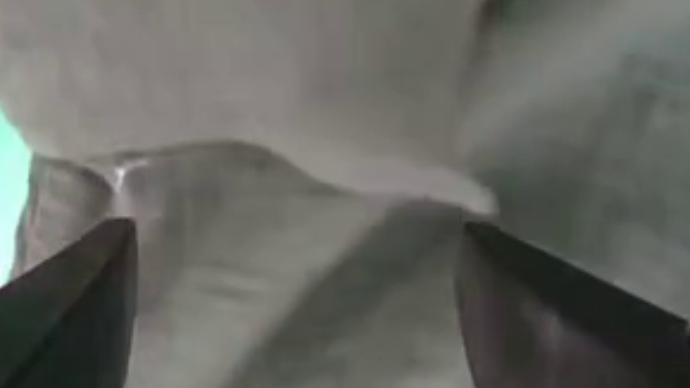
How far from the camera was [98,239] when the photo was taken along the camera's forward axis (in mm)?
95

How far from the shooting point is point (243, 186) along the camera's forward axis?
16.8cm

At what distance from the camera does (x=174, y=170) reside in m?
0.167

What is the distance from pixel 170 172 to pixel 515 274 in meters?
0.095

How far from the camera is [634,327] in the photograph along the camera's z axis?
0.079 meters

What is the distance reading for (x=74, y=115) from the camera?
15.8cm

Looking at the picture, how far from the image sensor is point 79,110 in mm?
157

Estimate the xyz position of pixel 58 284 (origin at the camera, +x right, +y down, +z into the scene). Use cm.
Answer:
(-3.1, 1.0, 8.0)

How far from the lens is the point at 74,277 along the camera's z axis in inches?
3.26

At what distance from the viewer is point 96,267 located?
3.37 inches

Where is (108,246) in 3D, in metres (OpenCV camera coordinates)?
(-0.029, 0.007, 0.093)

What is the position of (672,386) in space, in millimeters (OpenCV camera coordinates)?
(26, 15, 69)

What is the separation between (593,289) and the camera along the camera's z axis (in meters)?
0.088
